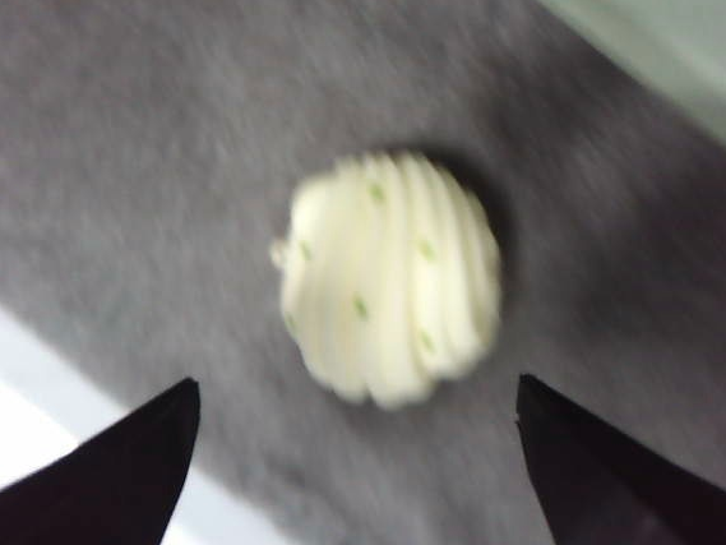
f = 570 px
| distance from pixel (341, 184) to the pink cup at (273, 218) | Not found. |
| Euclidean distance pixel (528, 252) to the grey counter at (130, 121) | 112 millimetres. |
| the ridged bun camera distance | 128 millimetres. |
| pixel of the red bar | Not in frame. |
